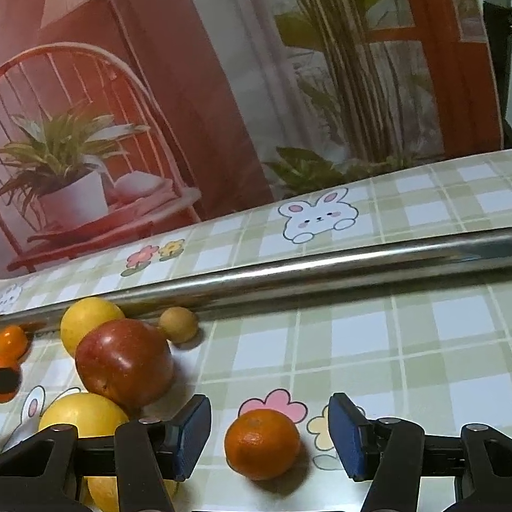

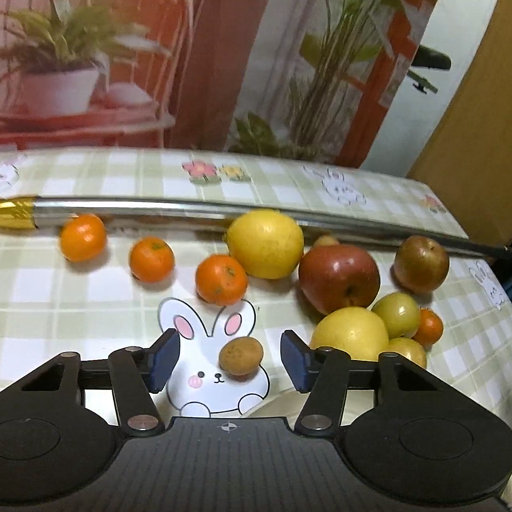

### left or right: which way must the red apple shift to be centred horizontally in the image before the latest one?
right

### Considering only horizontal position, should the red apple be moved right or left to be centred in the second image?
left

